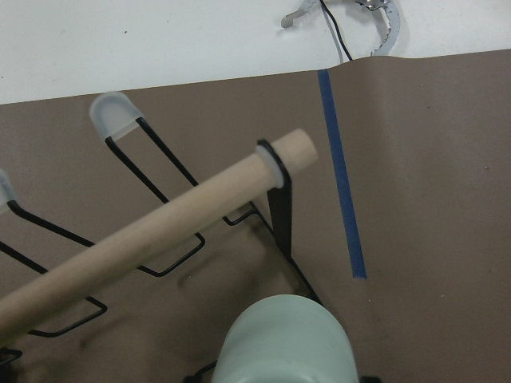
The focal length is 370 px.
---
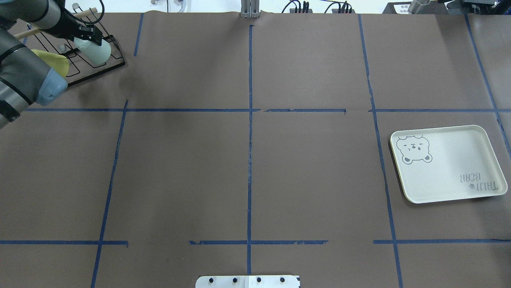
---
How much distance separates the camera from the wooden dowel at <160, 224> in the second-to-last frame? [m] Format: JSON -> {"value_m": 0.123}
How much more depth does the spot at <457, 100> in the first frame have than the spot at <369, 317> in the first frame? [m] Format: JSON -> {"value_m": 0.057}
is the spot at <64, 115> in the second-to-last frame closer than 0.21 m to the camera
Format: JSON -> {"value": false}
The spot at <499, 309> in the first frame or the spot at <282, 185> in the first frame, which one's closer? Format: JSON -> {"value": "spot at <282, 185> in the first frame"}
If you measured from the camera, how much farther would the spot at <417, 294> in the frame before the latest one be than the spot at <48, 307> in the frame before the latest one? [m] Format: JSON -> {"value_m": 0.163}
